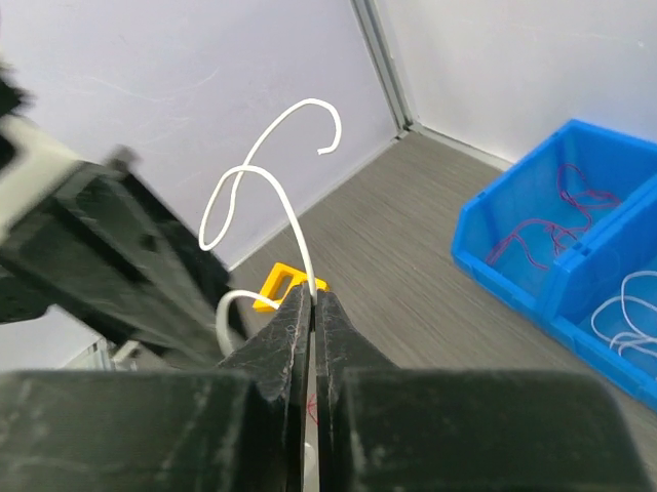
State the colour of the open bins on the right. The open bins are blue.
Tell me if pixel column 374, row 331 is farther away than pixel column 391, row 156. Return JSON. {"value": false}
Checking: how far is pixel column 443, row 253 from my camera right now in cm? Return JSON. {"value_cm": 68.6}
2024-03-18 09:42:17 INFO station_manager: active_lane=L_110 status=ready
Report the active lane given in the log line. The active lane is L_110.
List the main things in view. Gripper jaws, cords, bins, another dark device, a yellow object
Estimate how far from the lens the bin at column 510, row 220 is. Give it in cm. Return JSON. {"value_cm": 62.2}
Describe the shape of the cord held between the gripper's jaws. It is long and thin, curving into a loop with a hooked end.
